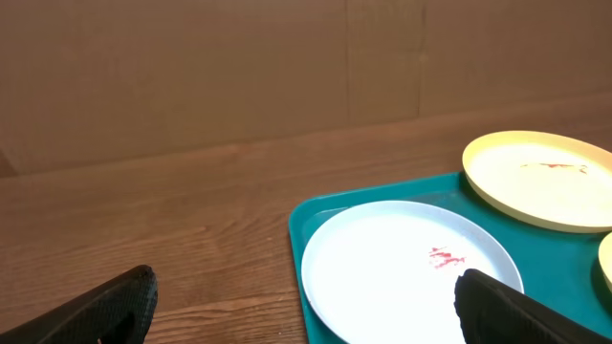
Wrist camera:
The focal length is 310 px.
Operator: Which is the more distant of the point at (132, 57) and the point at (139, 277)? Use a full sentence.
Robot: For the point at (132, 57) versus the point at (139, 277), the deeper object is the point at (132, 57).
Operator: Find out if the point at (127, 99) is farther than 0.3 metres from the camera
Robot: Yep.
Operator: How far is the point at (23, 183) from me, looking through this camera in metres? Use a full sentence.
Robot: The camera's distance to the point at (23, 183) comes out to 0.556 metres.
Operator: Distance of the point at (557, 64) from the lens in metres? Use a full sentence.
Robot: In this image, the depth of the point at (557, 64) is roughly 0.633 metres.
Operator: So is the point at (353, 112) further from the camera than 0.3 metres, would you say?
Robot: Yep.
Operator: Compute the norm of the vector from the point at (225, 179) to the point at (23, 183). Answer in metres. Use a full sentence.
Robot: Measured point to point, the point at (225, 179) and the point at (23, 183) are 0.387 metres apart.
